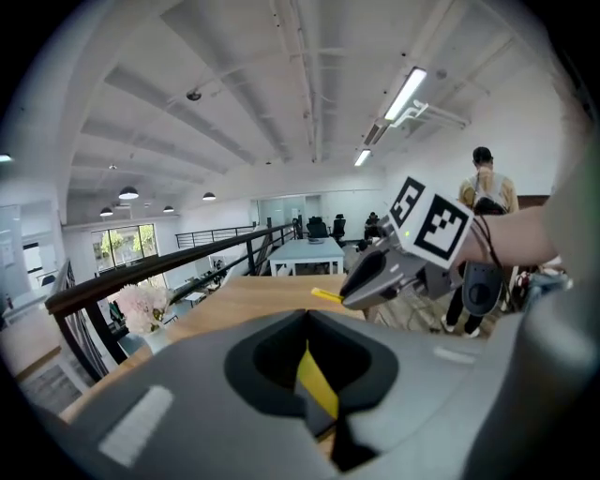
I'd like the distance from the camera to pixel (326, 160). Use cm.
Maybe 537.8 centimeters.
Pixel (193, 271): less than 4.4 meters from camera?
No
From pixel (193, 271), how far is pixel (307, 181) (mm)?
Just about 8794 millimeters.
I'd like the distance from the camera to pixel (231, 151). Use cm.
386.4 centimeters or so.
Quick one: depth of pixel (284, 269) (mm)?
The depth is 2943 millimeters.
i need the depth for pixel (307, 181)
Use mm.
Maybe 5615 millimeters.
